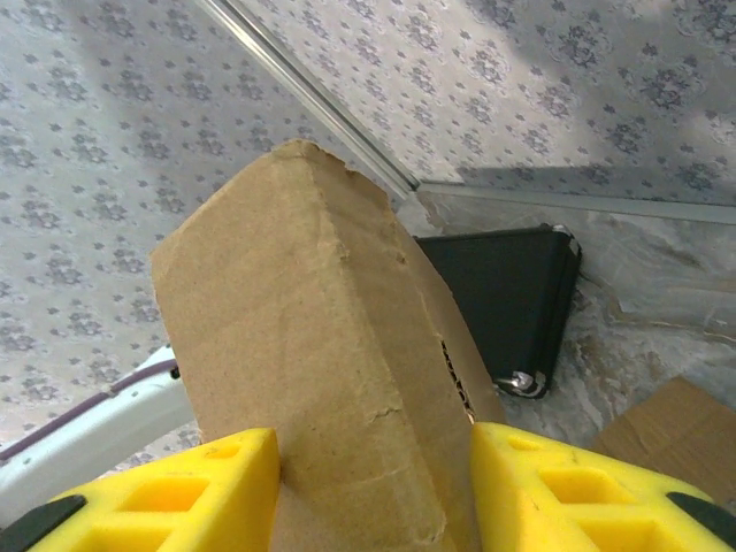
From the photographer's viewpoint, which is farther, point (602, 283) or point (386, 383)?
point (602, 283)

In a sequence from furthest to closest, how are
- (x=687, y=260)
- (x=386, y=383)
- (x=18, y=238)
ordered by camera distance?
(x=18, y=238), (x=687, y=260), (x=386, y=383)

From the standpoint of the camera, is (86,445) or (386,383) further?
(86,445)

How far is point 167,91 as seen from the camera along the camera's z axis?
68.5 cm

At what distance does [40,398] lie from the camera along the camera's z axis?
0.677 metres

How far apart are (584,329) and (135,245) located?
0.657 meters

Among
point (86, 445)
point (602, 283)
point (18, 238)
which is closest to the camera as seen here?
point (86, 445)

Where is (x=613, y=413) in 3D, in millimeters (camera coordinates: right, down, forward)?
(250, 140, 456)

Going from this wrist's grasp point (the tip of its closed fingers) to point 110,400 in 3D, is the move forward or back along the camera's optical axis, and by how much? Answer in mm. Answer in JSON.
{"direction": "forward", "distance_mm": 285}

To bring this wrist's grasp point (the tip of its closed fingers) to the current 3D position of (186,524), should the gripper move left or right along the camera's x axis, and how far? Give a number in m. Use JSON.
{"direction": "left", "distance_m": 0.025}

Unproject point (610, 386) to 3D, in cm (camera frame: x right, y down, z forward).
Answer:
(25.4, 11.7, 47.1)

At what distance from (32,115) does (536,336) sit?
71.0cm

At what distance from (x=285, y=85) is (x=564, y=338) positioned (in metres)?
0.608

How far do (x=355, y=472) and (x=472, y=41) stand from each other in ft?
1.688

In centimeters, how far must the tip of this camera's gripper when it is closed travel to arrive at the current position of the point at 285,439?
2.0

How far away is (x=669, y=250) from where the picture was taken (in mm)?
500

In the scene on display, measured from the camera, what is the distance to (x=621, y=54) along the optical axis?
15.82 inches

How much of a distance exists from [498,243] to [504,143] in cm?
15.3

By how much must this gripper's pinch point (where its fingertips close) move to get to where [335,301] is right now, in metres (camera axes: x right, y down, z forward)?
(-0.008, -0.030, 0.000)

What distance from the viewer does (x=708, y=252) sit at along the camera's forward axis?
0.470 metres

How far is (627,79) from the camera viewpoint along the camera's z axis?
0.422 metres

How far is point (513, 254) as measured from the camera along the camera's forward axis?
22.07 inches

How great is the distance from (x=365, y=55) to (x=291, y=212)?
608 millimetres

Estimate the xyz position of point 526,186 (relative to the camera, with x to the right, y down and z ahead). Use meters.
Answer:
(0.247, -0.142, 0.708)

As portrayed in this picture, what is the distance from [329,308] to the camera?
0.094 metres

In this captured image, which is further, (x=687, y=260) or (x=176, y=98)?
(x=176, y=98)

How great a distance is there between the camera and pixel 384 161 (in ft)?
2.944
